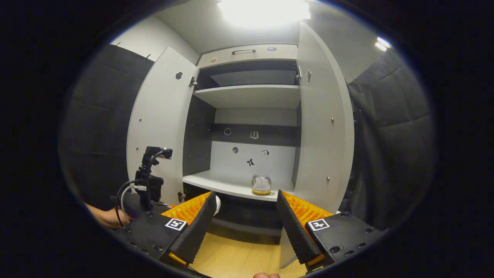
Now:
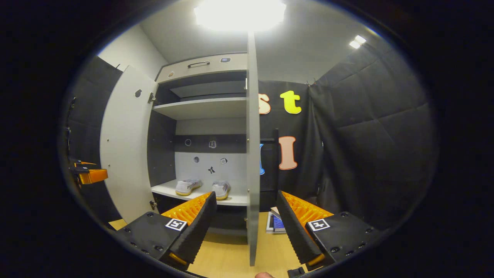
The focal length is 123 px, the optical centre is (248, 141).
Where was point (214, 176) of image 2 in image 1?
[252, 168]
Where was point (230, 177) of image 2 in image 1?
[271, 170]
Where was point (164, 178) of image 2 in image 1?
[197, 168]
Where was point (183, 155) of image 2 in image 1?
[220, 144]
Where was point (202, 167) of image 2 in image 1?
[241, 158]
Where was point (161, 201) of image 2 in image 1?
[190, 192]
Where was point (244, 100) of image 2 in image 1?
[296, 88]
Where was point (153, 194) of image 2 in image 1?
[184, 185]
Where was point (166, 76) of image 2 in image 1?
[208, 62]
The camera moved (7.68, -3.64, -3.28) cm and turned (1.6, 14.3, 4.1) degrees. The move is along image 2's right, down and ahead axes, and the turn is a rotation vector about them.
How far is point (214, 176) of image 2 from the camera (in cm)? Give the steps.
Match in image 1: (252, 168)
Lens distortion: too large to triangulate
Depth ≈ 68.9 cm
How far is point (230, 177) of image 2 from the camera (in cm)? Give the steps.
Match in image 1: (271, 170)
Lens distortion: too large to triangulate
Depth ≈ 69.2 cm
